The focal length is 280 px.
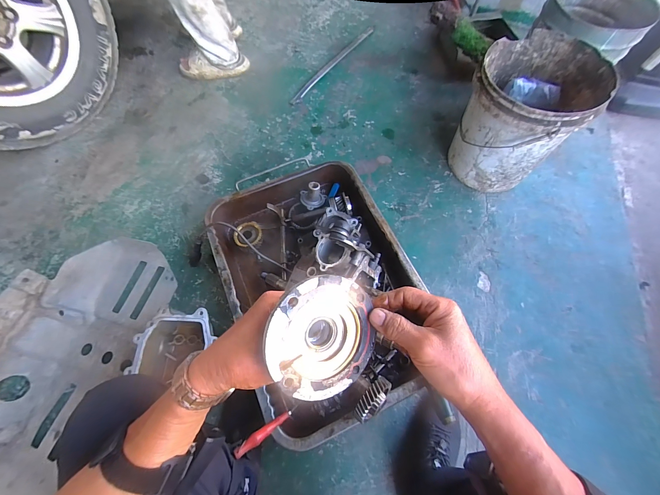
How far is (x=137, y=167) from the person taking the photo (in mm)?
940

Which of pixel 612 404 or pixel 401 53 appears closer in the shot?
pixel 612 404

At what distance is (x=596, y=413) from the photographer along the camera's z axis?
2.164 ft

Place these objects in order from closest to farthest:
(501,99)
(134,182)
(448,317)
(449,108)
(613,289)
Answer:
(448,317) < (501,99) < (613,289) < (134,182) < (449,108)

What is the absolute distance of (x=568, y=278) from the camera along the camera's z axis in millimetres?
766

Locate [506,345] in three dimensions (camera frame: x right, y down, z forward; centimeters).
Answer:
(45.1, 25.1, 71.5)

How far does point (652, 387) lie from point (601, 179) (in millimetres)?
594

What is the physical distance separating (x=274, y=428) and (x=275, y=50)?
1310mm

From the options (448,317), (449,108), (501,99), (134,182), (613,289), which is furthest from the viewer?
(449,108)

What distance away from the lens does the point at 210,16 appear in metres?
0.955

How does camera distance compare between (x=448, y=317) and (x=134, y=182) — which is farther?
(x=134, y=182)

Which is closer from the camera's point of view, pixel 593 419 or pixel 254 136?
pixel 593 419

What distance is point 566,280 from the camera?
76.4 cm

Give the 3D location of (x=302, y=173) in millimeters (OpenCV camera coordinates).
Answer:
(-79, -213, 808)

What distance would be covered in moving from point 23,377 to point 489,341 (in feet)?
3.798

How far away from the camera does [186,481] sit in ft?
0.950

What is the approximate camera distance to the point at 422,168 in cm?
92.7

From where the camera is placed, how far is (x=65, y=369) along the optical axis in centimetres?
68.6

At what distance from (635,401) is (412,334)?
2.723 feet

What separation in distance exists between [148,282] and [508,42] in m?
1.131

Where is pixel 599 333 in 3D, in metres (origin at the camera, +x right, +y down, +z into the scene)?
(0.692, 0.220, 0.717)

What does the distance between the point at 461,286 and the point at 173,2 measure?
123.0cm

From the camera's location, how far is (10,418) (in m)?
0.640
